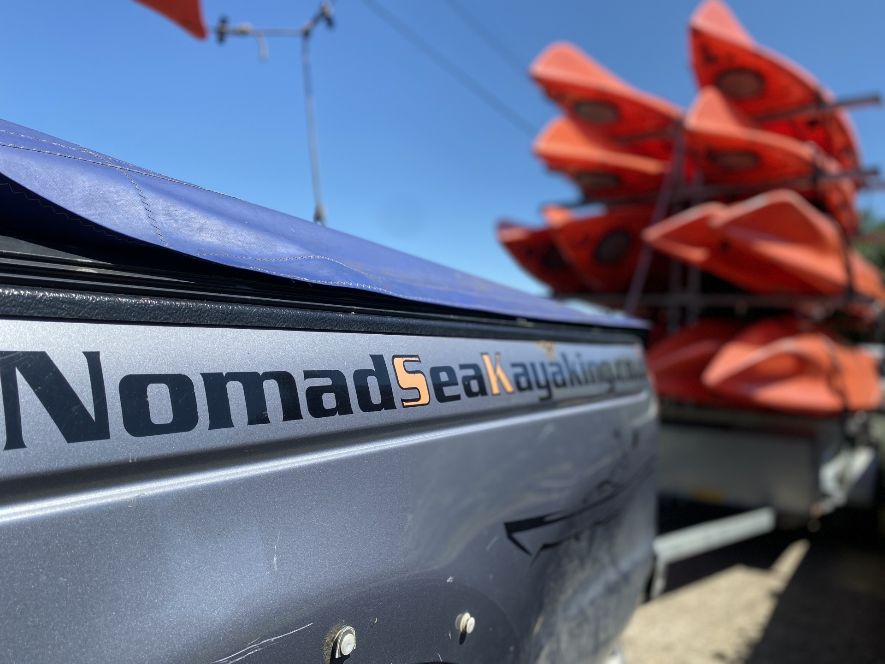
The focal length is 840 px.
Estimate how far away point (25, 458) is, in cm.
114.1
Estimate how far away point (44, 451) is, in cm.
115.0
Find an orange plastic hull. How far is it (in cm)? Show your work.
Pixel: (719, 252)
Edges: (660, 222), (814, 293)
Size in the image = sqrt((814 - 660)**2 + (293 - 222)**2) = 170 px
Real size ~ 78.0 cm
Depth = focal length * real size / size in the image = 840 * 78.0 / 170 = 385.4 cm
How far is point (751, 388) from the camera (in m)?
3.468
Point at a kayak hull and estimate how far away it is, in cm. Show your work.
Pixel: (540, 256)
Edges: (501, 222), (580, 291)
Size in the image = sqrt((580 - 501)**2 + (291 - 222)**2) = 105 px
Real size ~ 60.0 cm
Depth = focal length * real size / size in the image = 840 * 60.0 / 105 = 480.0 cm
